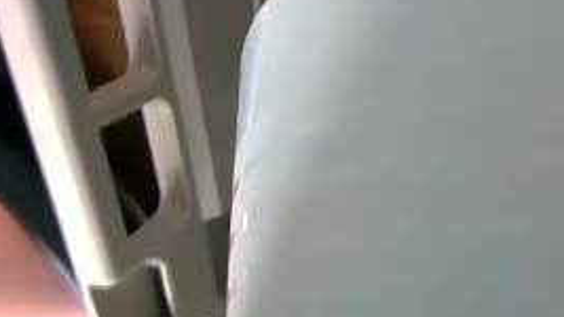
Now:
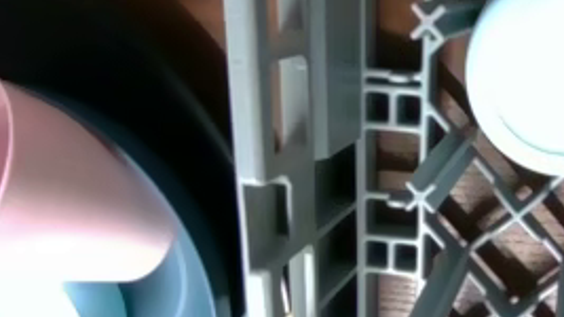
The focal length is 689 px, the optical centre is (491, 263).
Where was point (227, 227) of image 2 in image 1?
hidden
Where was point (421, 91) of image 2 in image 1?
hidden
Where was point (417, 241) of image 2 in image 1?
hidden
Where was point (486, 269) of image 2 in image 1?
hidden
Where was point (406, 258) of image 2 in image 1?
hidden
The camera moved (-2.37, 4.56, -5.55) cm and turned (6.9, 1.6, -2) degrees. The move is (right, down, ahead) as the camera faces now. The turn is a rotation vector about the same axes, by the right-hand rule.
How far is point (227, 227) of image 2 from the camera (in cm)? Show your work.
Match in image 1: hidden, so can't triangulate
Depth: about 31.2 cm
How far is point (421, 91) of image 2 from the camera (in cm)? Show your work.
Match in image 1: hidden, so can't triangulate
Depth: about 27.7 cm
